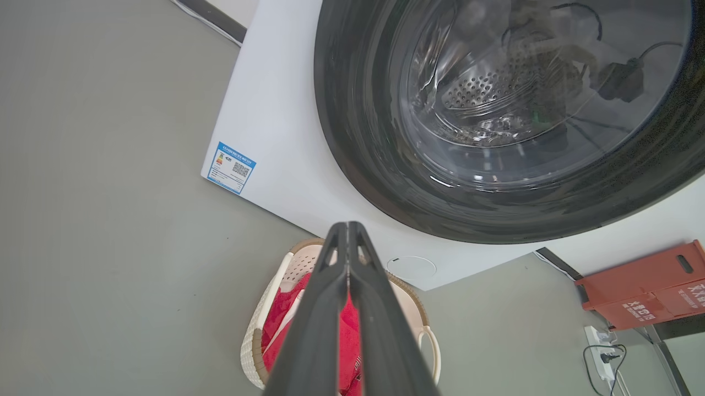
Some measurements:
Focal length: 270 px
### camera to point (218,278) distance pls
Close to 48.7 cm.

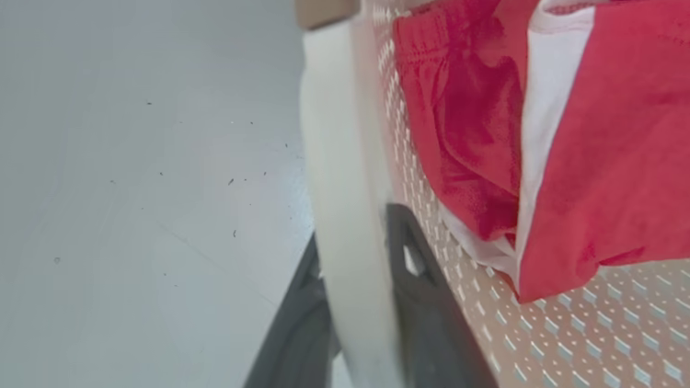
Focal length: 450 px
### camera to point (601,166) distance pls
Close to 13.7 cm.

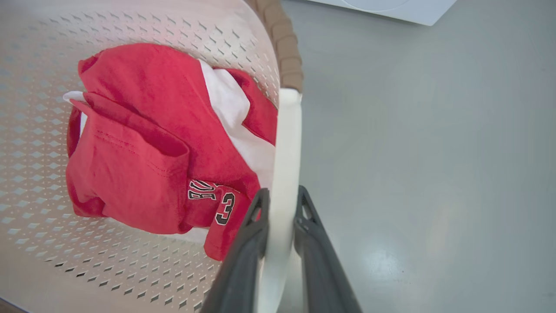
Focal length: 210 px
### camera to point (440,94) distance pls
Close to 35.7 cm.

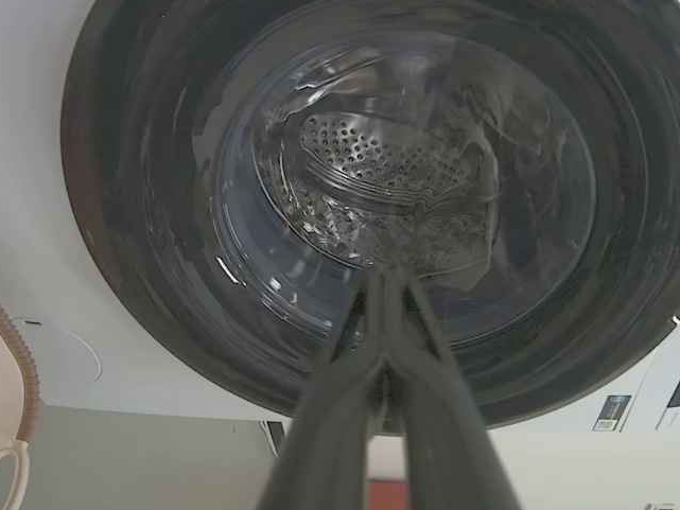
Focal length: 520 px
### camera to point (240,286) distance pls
Close to 48.8 cm.

